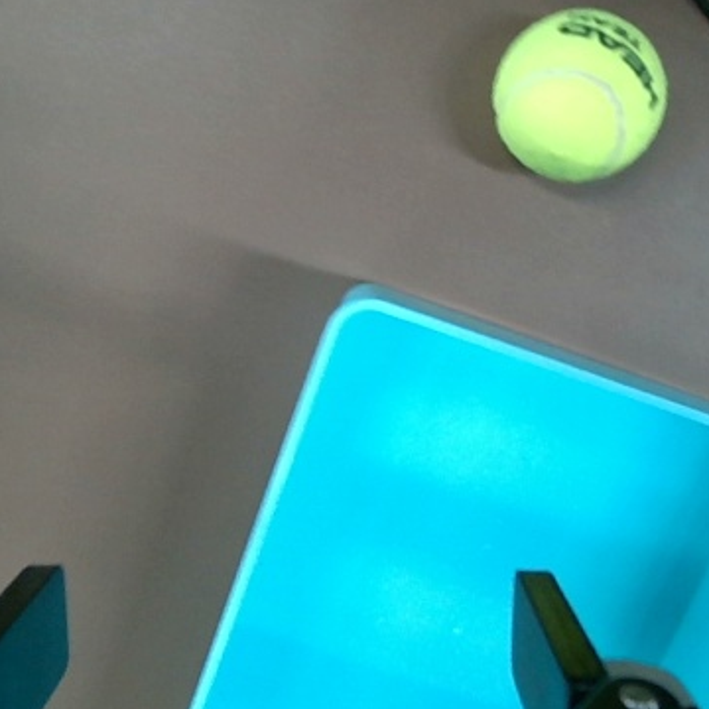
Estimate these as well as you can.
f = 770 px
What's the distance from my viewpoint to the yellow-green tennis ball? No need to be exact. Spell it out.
eleven inches
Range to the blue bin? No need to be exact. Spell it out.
fifteen inches
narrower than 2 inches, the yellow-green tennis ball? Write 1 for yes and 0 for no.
0
